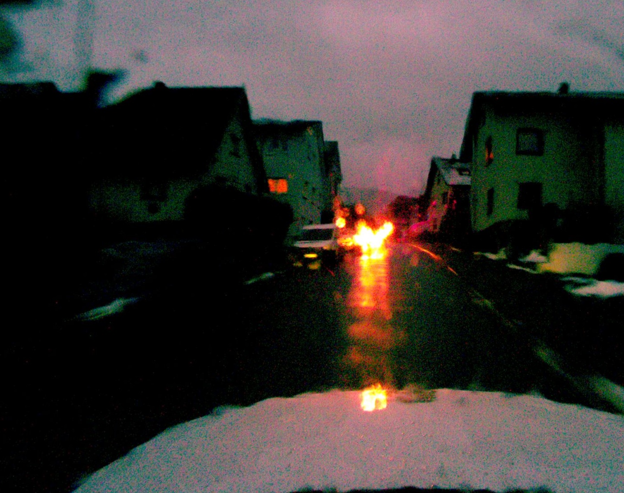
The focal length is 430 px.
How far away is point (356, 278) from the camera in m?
13.2

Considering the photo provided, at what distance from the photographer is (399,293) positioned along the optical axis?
10.1 meters

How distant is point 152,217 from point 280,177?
1345 cm

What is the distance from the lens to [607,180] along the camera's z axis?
17.8 meters

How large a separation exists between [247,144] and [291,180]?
787 centimetres

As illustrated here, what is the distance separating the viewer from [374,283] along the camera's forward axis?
12.1 meters

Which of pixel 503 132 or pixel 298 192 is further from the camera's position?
pixel 298 192

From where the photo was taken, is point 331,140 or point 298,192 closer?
point 298,192

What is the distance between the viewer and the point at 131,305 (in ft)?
18.0

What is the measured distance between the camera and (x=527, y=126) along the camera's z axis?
66.1 ft

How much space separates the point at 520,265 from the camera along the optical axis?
44.3 feet

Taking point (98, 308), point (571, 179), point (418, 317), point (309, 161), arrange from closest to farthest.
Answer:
point (98, 308), point (418, 317), point (571, 179), point (309, 161)

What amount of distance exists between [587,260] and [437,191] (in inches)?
1737

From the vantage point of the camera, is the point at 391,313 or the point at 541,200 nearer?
the point at 391,313

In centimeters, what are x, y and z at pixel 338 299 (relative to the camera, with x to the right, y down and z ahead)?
(63, 115, 969)

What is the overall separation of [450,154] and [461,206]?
14364 millimetres

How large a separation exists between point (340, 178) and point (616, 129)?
167 ft

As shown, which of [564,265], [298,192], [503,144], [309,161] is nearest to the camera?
[564,265]

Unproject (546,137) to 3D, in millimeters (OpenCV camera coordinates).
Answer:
(11762, -5428, 19922)

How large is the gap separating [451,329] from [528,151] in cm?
1748

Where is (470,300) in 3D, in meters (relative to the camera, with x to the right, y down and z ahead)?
(3.22, 1.11, 8.45)

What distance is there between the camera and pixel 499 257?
58.8ft

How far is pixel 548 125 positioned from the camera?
783 inches
